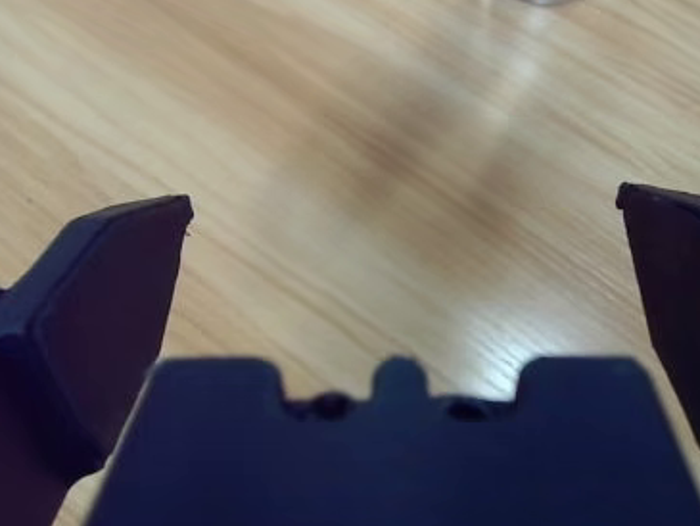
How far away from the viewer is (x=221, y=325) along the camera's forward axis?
303mm

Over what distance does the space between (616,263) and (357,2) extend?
18.8 cm

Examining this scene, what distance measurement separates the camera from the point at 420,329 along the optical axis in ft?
0.933

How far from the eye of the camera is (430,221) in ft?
0.934

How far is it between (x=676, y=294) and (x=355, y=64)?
0.754 feet

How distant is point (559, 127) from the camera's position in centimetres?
27.4

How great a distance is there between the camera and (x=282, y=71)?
11.82 inches

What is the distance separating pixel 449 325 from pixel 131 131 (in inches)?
7.79

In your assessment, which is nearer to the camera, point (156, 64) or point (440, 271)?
point (440, 271)

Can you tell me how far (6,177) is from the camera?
32.6cm

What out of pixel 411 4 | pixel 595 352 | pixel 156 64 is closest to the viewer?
pixel 595 352

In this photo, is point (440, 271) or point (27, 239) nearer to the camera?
point (440, 271)

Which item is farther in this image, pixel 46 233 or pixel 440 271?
pixel 46 233

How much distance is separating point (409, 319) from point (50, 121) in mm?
223

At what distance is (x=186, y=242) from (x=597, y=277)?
0.210 meters

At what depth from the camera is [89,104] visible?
1.046ft

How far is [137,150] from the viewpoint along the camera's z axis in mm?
313

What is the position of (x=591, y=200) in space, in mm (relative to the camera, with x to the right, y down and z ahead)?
(119, -31, 271)

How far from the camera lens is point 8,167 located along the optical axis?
0.326 m

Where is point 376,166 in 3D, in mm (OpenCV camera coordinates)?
(14, -50, 290)

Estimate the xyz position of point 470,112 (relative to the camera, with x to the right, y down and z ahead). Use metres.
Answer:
(0.061, -0.077, 0.282)

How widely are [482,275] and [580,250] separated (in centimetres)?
4.9

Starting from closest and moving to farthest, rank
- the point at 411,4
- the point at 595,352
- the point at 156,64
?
the point at 595,352
the point at 411,4
the point at 156,64
